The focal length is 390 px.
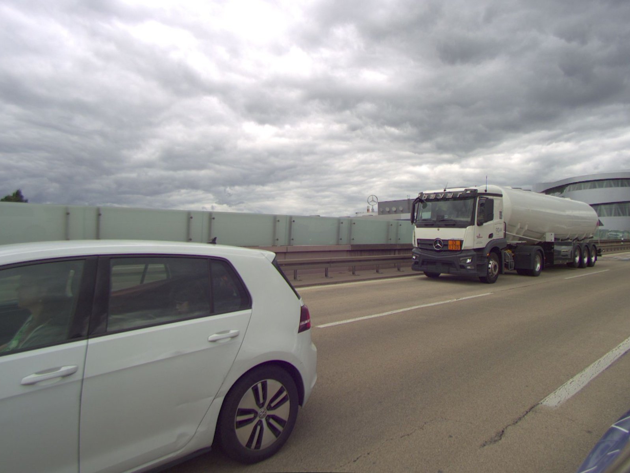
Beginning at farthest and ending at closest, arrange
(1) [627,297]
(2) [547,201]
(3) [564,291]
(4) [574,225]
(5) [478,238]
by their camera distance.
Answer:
(4) [574,225] → (2) [547,201] → (5) [478,238] → (3) [564,291] → (1) [627,297]

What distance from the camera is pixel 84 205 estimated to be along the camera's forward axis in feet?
30.3

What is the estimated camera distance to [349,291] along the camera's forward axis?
1018 cm

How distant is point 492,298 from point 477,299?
0.55 m

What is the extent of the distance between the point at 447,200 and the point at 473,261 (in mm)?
2821

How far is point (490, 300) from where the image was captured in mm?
8953

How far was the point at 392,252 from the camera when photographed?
16984 mm

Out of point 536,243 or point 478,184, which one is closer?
point 478,184

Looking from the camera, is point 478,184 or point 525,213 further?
point 525,213

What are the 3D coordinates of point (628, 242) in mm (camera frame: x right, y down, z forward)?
(31605, 605, 39743)

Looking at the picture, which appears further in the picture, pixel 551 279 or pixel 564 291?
pixel 551 279

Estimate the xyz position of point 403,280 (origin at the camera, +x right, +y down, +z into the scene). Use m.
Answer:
(2.87, 1.37, 12.65)

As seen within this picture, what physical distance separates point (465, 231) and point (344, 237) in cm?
460

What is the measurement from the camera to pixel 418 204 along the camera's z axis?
46.0 ft

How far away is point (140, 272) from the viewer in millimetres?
2458

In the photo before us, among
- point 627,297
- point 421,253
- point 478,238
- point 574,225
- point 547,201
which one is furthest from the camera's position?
point 574,225

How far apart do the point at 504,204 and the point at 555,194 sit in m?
6.18

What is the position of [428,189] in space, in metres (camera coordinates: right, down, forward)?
(3.95, -1.56, 13.52)

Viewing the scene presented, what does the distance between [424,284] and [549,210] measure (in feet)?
25.9

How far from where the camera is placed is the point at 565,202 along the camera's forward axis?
17.4 metres

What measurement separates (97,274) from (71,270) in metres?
0.14

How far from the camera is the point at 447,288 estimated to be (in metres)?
10.9

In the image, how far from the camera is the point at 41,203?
342 inches
